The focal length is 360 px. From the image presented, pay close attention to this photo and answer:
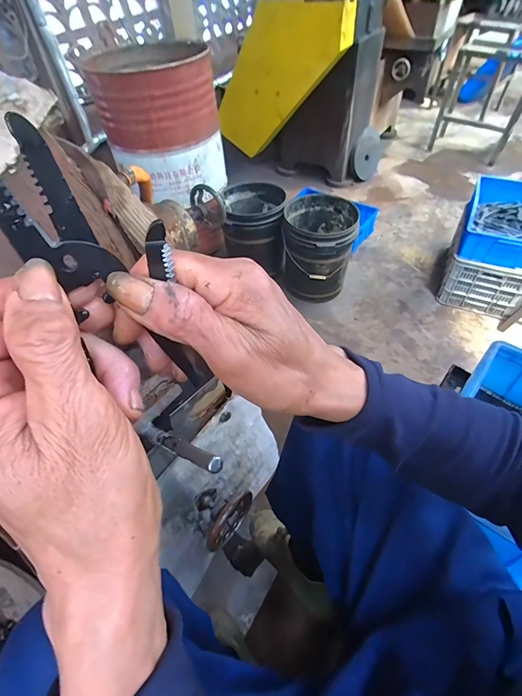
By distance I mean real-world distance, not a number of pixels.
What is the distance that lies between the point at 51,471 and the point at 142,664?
89 millimetres

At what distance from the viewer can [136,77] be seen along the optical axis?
4.943 ft

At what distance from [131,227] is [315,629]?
801 millimetres

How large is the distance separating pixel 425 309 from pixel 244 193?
116.2cm

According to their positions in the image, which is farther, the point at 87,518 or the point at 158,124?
the point at 158,124

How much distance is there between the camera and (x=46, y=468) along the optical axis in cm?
11.6

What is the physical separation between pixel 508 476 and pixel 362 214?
88.76 inches

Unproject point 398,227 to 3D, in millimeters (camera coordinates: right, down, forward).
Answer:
(932, -816, 2436)

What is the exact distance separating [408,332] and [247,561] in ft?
4.468

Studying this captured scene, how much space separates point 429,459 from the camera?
267 millimetres

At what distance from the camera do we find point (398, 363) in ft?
5.484

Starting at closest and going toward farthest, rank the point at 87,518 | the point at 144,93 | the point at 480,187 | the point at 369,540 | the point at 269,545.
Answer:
the point at 87,518 < the point at 369,540 < the point at 269,545 < the point at 144,93 < the point at 480,187

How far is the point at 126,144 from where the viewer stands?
181.1 centimetres

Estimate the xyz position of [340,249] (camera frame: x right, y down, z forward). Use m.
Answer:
(0.375, -0.461, 1.695)

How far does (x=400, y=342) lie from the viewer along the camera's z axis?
5.807 feet

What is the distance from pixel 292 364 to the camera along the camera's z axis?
0.589ft

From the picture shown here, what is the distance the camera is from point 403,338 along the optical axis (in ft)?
5.837

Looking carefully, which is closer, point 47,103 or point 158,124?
point 47,103

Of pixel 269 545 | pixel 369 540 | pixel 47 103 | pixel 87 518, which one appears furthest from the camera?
pixel 269 545

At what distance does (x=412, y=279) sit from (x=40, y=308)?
2.190 metres

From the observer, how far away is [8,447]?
117mm

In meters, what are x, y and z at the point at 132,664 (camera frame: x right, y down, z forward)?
(-0.048, 0.119, 0.136)

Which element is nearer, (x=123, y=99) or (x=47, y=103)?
(x=47, y=103)
